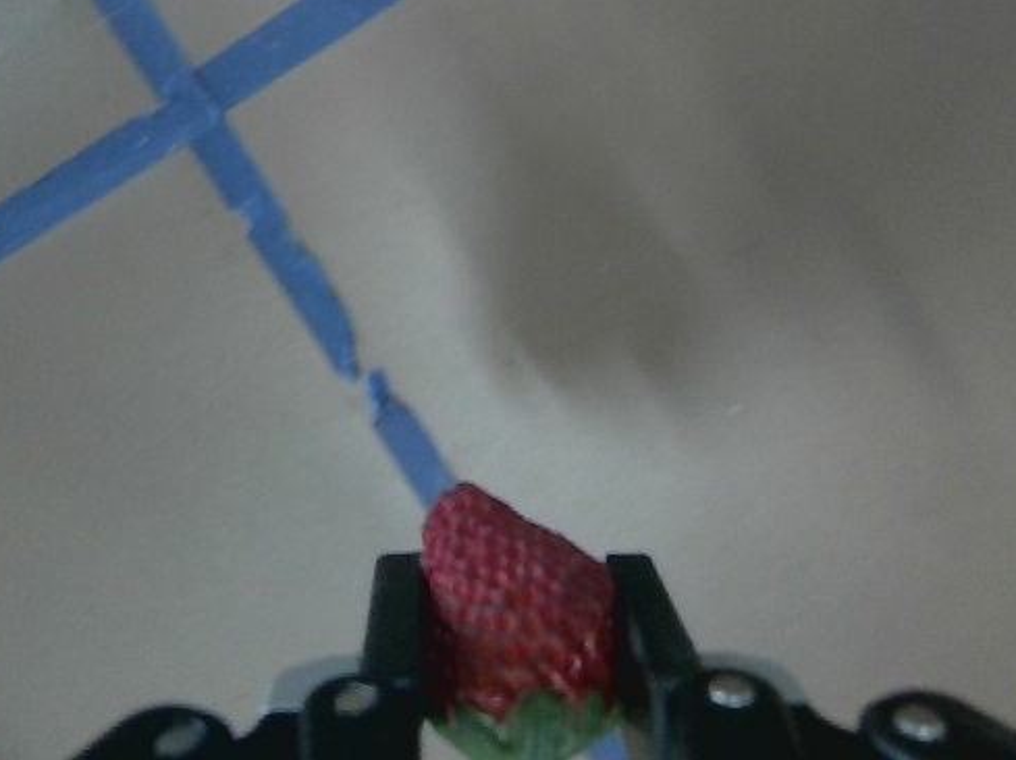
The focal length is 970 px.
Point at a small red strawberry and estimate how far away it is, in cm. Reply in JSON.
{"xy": [524, 601], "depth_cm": 13.0}
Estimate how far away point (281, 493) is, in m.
0.208
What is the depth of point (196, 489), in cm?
21.1
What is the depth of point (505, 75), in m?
0.177
